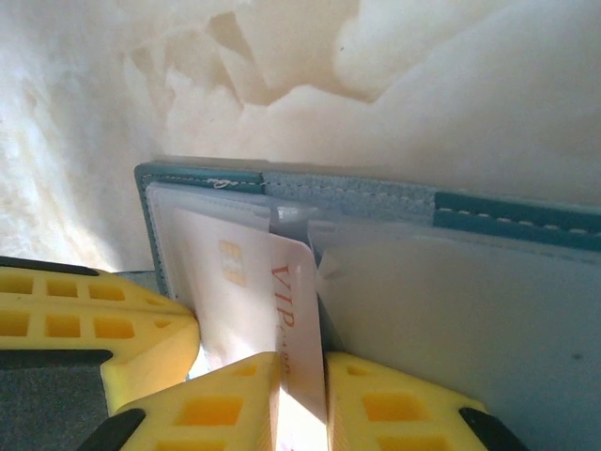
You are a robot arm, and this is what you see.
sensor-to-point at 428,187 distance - 0.067 m
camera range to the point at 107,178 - 0.145 m
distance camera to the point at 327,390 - 0.087 m
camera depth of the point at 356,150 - 0.074 m
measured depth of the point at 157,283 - 0.136 m
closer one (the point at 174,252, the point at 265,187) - the point at 265,187
